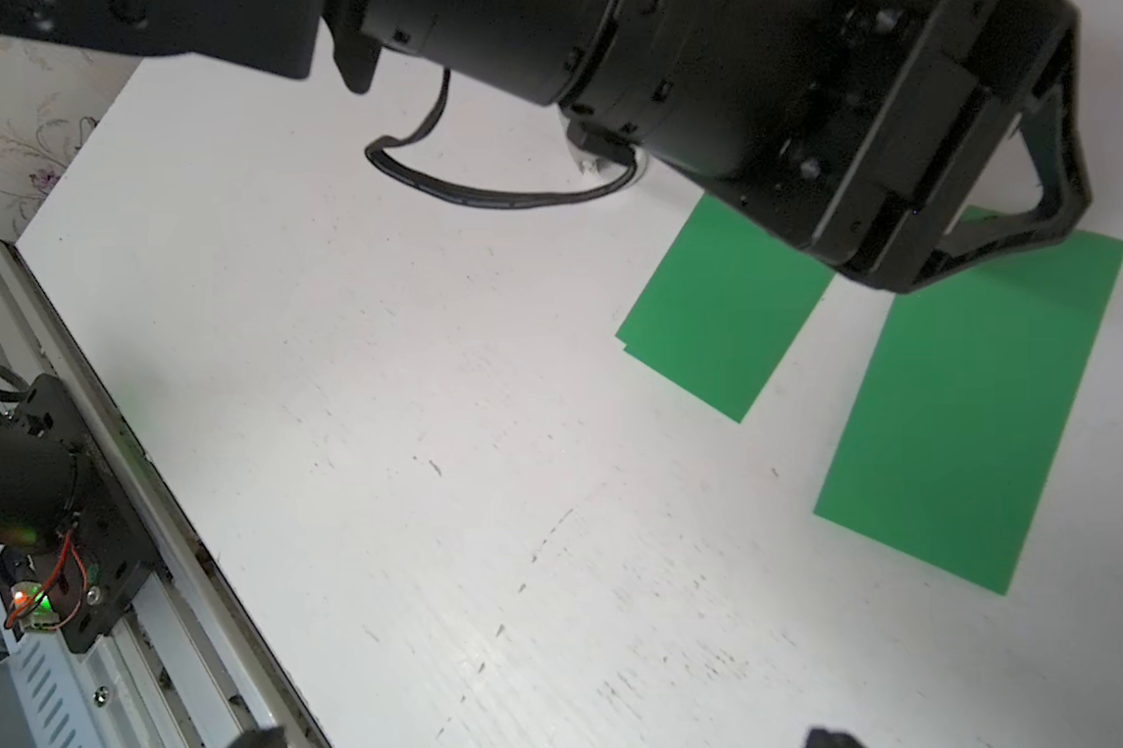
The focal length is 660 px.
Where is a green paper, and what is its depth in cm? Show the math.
Position in the image: (731, 294)
Edge pixels: (657, 266), (787, 348)
Size in the image = √((787 - 657)² + (348 - 266)²) = 154 px
Actual size ≈ 6.5 cm
Distance from the camera = focal length · actual size / size in the image = 660 · 6.5 / 154 = 27.9 cm
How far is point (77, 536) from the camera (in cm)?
39.4
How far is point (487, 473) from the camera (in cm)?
30.2
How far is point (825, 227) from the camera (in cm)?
16.1
